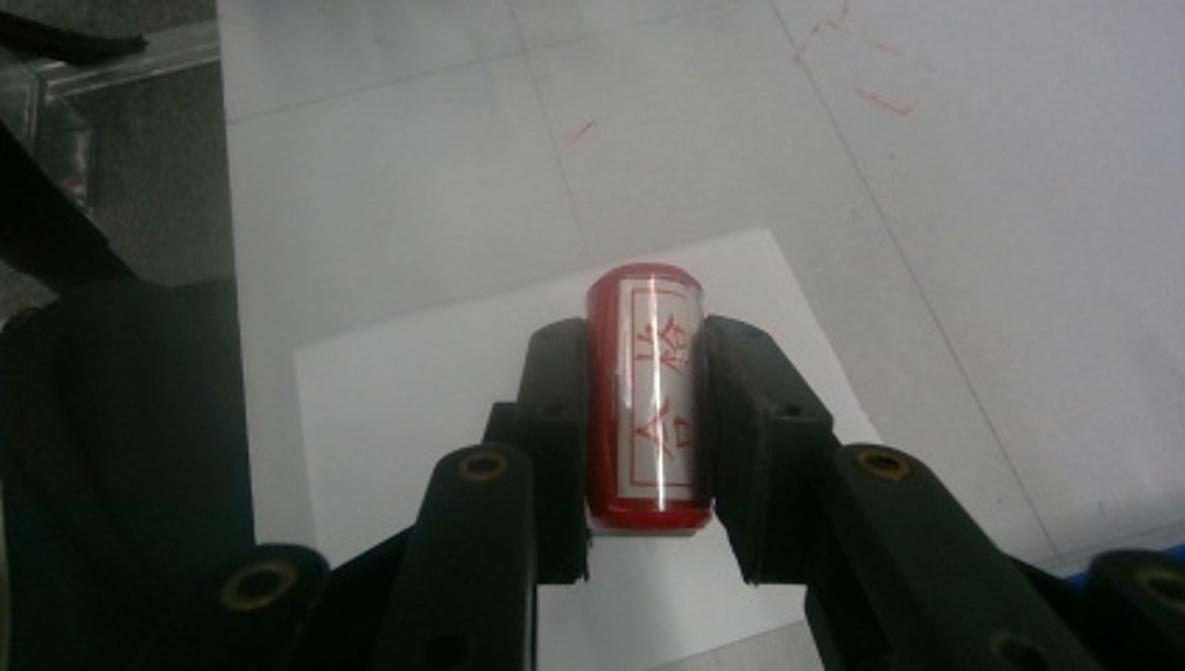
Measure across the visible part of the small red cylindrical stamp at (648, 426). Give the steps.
Physical span ≈ 4.0 cm
Endpoints: (646, 264), (650, 529)
Span in the image = sqrt((650 - 646)^2 + (529 - 264)^2) = 265 px
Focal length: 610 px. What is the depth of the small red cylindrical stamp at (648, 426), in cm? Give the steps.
Depth = focal length * physical span / span in the image = 610 * 4.0 / 265 = 9.2 cm
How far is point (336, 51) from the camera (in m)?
0.215
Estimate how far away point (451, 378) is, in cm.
17.2
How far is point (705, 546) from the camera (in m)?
0.154
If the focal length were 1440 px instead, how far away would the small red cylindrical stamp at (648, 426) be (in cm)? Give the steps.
Depth = focal length * physical span / span in the image = 1440 * 4.0 / 265 = 21.7 cm
